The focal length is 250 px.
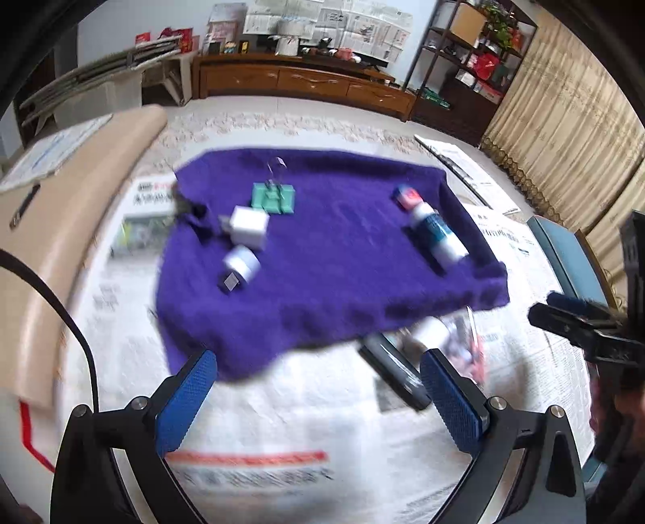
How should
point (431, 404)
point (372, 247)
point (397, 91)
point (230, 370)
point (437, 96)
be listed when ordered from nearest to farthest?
point (230, 370)
point (431, 404)
point (372, 247)
point (397, 91)
point (437, 96)

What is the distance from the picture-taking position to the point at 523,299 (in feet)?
0.892

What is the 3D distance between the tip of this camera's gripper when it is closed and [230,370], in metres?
0.061

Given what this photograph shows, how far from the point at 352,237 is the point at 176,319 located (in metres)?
0.177

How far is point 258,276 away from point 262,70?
6.245 feet

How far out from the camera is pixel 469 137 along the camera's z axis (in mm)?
1978

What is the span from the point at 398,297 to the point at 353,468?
5.16 inches

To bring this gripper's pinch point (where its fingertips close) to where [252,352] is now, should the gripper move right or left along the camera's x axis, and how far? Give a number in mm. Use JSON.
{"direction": "left", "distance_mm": 40}

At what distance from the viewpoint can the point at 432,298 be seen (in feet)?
0.618

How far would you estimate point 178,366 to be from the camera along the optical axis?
0.148 m

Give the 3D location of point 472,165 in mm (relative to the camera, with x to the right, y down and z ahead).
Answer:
(393, -295, 496)

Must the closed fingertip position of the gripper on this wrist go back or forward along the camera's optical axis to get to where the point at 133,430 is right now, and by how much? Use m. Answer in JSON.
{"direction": "back", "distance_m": 0.082}

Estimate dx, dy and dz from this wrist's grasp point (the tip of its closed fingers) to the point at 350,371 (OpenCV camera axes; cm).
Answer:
(2.5, 3.3, 4.8)

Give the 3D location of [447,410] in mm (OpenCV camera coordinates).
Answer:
(50, 51, 77)

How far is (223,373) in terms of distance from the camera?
146mm

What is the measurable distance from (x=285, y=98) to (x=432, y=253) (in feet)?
6.286

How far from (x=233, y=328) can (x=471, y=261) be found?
278mm

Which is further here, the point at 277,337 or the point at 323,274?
the point at 323,274

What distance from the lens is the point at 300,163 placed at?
0.273 m

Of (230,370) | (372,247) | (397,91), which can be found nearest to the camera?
(230,370)

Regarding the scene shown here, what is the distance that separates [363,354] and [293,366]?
5.5 cm

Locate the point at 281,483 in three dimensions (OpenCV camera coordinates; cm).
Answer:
(-2.5, 13.6, 12.3)

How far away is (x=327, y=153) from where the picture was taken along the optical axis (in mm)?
277

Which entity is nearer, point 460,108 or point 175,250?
point 175,250

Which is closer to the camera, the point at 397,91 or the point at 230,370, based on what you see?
the point at 230,370

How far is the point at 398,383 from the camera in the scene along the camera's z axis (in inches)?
6.86

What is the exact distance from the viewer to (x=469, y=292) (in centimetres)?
20.3
